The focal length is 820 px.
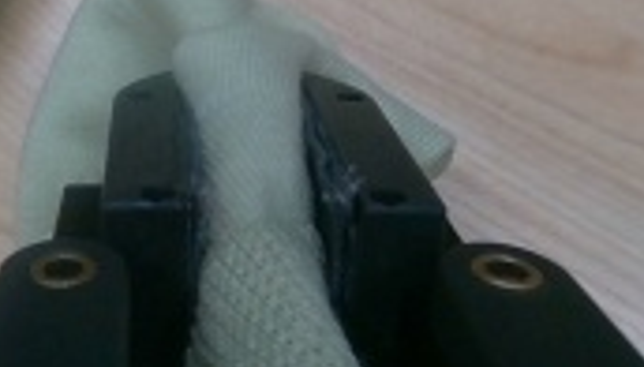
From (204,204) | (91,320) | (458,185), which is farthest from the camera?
(458,185)

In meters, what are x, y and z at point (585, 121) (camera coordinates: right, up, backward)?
(0.046, 0.011, -0.157)

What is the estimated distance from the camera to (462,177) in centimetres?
14.9

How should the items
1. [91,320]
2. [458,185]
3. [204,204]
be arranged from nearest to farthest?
[91,320] → [204,204] → [458,185]

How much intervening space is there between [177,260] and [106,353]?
1.7 centimetres

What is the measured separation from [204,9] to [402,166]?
0.104ft

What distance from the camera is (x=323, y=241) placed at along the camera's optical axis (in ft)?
0.282

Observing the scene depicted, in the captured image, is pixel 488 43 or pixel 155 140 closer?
pixel 155 140

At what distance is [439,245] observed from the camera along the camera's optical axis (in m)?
0.079

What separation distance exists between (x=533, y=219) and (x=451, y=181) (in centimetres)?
1.5

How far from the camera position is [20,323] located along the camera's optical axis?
6.2cm

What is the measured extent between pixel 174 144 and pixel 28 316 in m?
0.026

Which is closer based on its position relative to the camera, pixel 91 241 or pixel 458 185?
pixel 91 241

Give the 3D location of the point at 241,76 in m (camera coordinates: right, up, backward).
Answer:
(-0.009, 0.012, -0.093)

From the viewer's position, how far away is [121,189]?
75 millimetres

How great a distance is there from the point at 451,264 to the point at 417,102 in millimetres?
79

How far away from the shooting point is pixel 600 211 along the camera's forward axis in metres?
0.151

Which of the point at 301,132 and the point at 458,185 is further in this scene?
the point at 458,185

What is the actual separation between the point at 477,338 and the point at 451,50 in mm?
98

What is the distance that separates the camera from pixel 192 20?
9.6 centimetres

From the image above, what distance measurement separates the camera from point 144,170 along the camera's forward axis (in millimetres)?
78

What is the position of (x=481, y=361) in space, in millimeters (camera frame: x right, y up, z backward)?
(11, -13, -66)

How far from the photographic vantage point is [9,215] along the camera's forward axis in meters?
0.131
